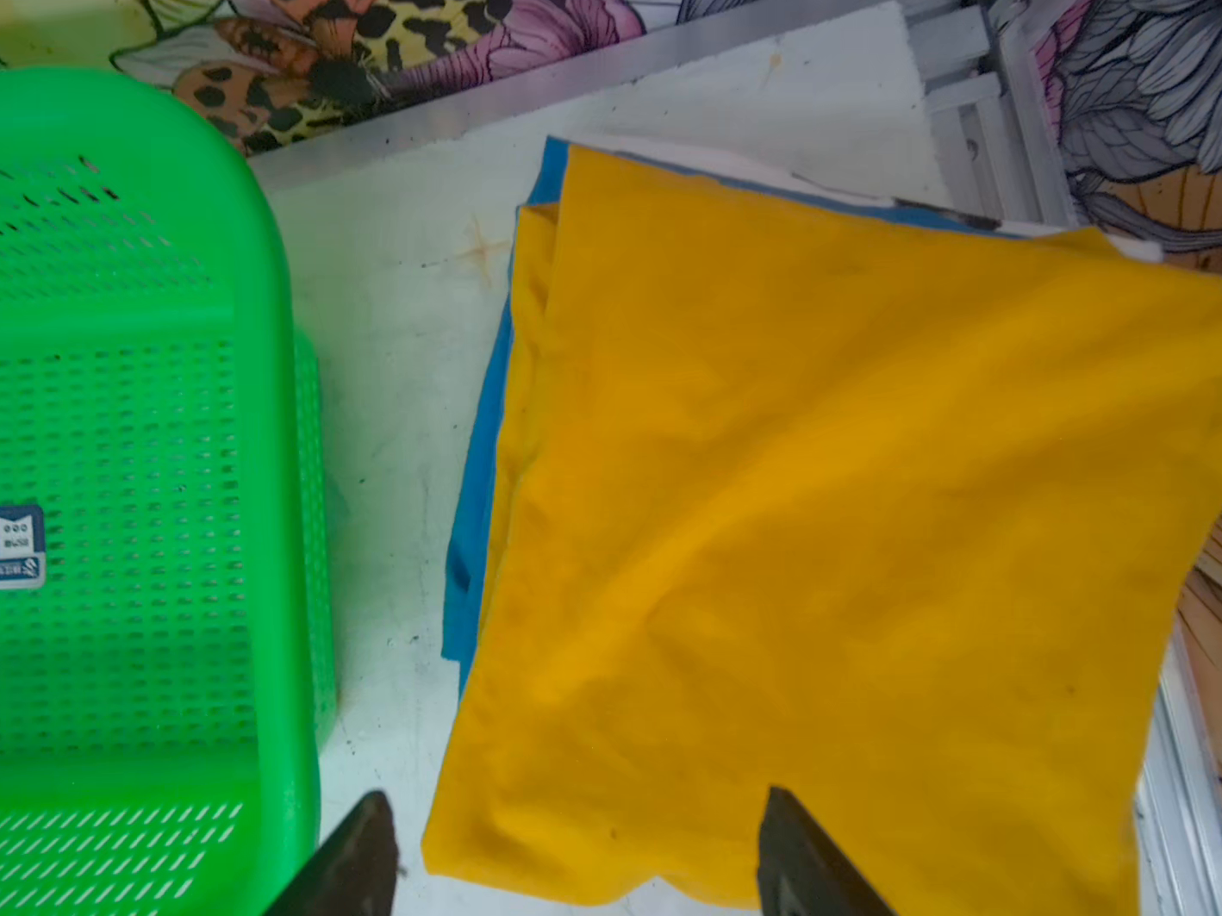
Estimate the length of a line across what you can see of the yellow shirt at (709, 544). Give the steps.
Actual size ≈ 23.2 cm
Edges: (460, 497), (1170, 631)
Size in the image = √((1170 - 460)² + (631 - 497)²) = 723 px
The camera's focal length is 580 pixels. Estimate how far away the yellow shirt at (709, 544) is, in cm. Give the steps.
Distance = focal length × actual size / size in the image = 580 × 23.2 / 723 = 18.6 cm
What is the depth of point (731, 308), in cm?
18.1
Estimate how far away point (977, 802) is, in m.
0.18
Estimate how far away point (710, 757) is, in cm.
17.6
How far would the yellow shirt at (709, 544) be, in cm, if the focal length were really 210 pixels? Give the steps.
Distance = focal length × actual size / size in the image = 210 × 23.2 / 723 = 6.7 cm
